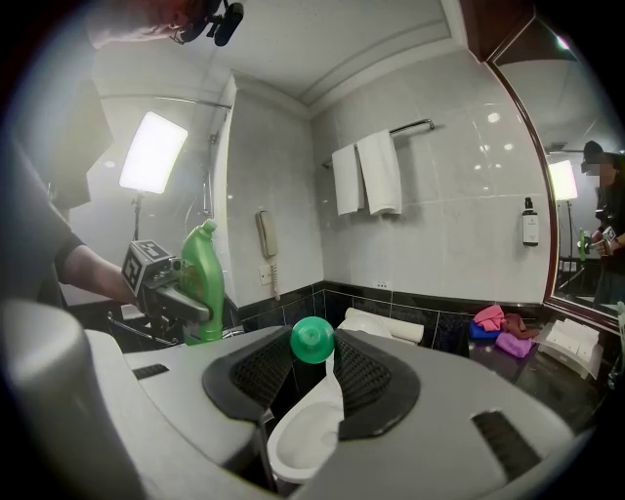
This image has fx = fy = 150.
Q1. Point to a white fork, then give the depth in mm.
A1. no white fork in this image

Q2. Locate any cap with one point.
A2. (313,338)

